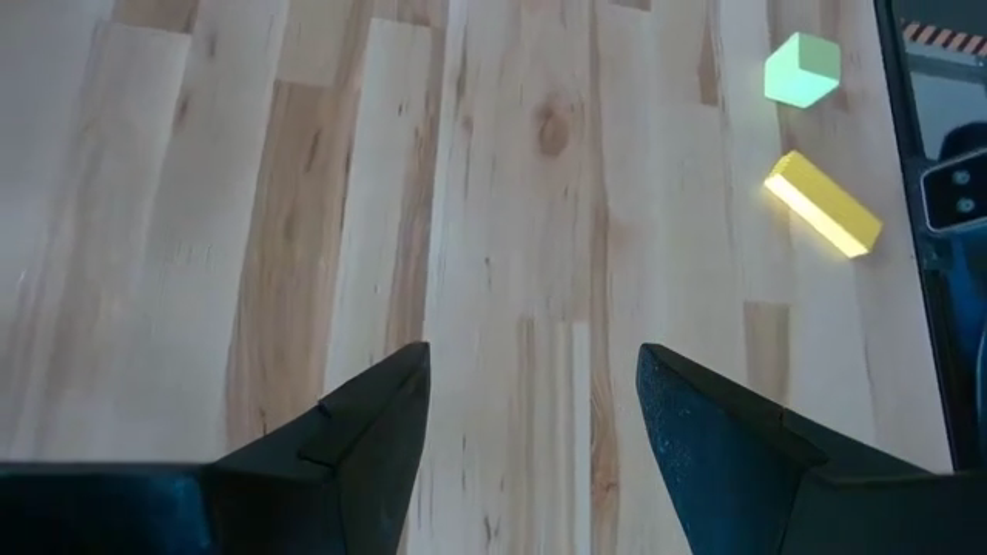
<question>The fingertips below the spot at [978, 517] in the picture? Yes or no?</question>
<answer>no</answer>
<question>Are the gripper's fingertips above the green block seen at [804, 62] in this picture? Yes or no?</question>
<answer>no</answer>
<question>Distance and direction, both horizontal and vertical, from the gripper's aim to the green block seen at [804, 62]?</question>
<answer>right by 18 centimetres / up by 8 centimetres</answer>
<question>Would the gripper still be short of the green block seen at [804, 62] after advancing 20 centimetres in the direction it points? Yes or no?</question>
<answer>yes</answer>
